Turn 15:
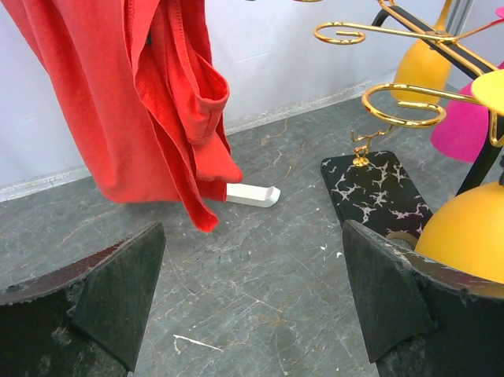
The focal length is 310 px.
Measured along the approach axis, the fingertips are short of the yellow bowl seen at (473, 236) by 1.6 centimeters.
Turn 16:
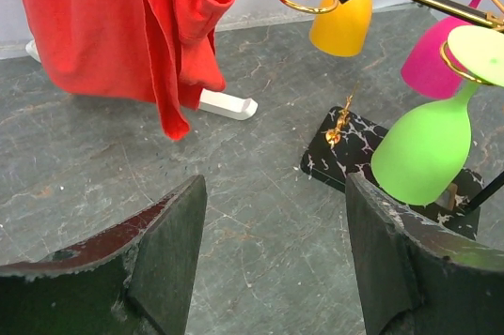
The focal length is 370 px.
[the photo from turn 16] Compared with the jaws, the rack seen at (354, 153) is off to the right.
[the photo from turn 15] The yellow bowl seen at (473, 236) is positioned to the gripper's right.
